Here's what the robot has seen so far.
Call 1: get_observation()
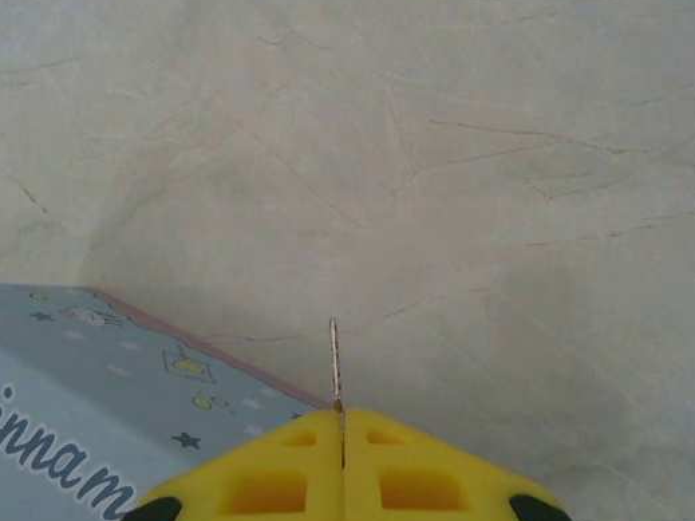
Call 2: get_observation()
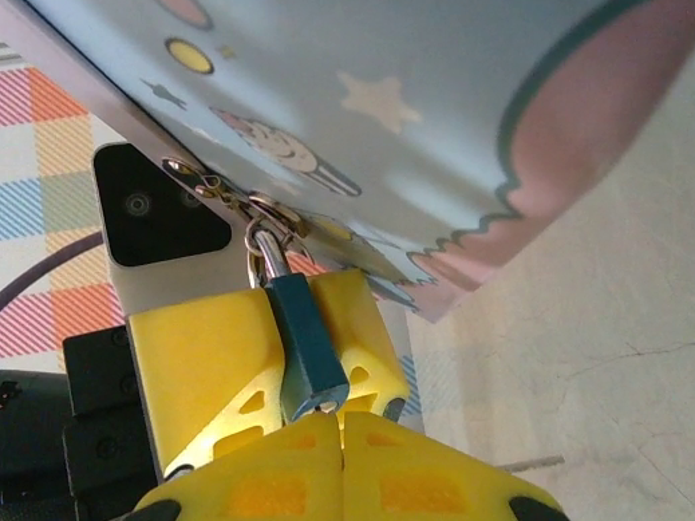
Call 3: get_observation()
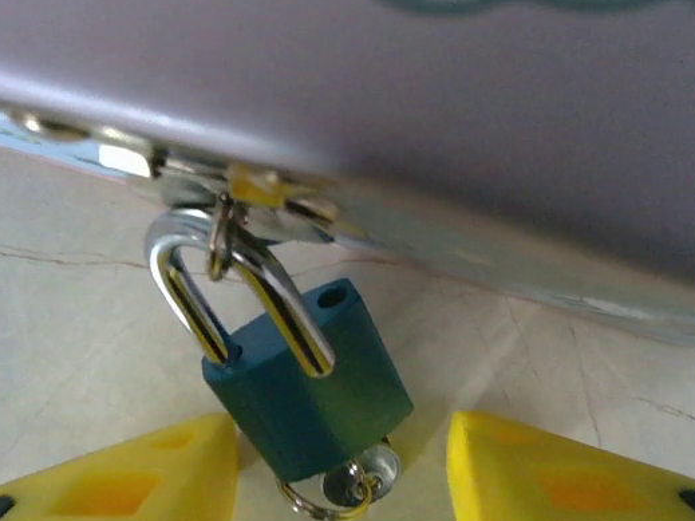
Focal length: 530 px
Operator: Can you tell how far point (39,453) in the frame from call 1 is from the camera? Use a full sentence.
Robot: In camera coordinates, point (39,453) in the frame from call 1 has a depth of 5 inches.
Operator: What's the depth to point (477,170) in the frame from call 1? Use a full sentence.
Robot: As far as I can tell, point (477,170) in the frame from call 1 is 6 inches from the camera.
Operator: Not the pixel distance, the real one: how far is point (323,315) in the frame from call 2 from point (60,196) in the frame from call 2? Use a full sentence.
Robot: The real-world distance between point (323,315) in the frame from call 2 and point (60,196) in the frame from call 2 is approximately 32 inches.
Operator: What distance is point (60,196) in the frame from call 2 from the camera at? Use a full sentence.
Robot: The distance between the camera and point (60,196) in the frame from call 2 comes out to 31 inches.
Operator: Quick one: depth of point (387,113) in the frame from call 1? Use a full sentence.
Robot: Point (387,113) in the frame from call 1 lies at roughly 7 inches from the camera.
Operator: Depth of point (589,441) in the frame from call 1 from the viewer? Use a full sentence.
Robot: The z-distance from the camera to point (589,441) in the frame from call 1 is 6 inches.
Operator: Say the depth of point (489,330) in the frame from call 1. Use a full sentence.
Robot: From the lens, point (489,330) in the frame from call 1 is about 6 inches away.
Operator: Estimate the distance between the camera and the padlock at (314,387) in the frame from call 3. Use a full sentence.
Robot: The depth of the padlock at (314,387) in the frame from call 3 is 3 inches.
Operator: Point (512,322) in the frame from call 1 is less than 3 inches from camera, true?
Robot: no
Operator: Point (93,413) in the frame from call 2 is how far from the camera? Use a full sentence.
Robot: Point (93,413) in the frame from call 2 is at a depth of 6 inches.
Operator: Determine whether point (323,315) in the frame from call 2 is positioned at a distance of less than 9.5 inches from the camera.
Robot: yes
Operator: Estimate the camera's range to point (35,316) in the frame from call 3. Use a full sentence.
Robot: Point (35,316) in the frame from call 3 appears at a camera distance of 4 inches.
